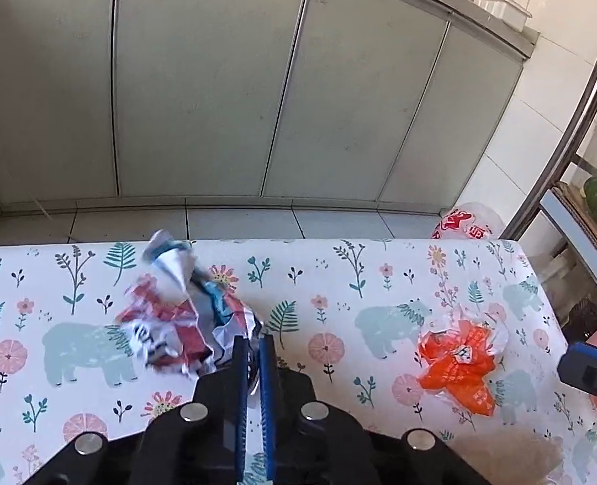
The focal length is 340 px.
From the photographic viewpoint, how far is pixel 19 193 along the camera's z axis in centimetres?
68.2

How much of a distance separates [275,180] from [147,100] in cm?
41.6

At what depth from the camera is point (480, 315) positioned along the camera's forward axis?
247 mm

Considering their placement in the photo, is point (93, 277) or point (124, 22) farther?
point (124, 22)

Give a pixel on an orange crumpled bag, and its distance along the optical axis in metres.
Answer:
(458, 363), 0.172 metres

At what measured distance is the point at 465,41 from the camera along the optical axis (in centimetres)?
75.0

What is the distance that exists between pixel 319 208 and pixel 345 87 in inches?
16.55

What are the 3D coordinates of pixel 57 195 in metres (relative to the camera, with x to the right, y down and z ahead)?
(-0.637, -0.136, 0.741)

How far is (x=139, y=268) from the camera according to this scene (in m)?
0.184

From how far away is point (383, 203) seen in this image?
1.138 metres

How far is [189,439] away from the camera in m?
0.066

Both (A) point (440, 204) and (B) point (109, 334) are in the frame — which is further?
(A) point (440, 204)

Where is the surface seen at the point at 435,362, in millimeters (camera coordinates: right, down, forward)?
(82, 68, 180)

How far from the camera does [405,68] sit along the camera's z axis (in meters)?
0.782

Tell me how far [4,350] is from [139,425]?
89mm

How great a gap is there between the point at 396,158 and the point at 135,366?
0.991 m

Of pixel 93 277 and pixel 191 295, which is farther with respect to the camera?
pixel 93 277

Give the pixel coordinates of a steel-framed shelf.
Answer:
(596, 87)

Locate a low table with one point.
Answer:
[367, 266]

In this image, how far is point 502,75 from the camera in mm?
852
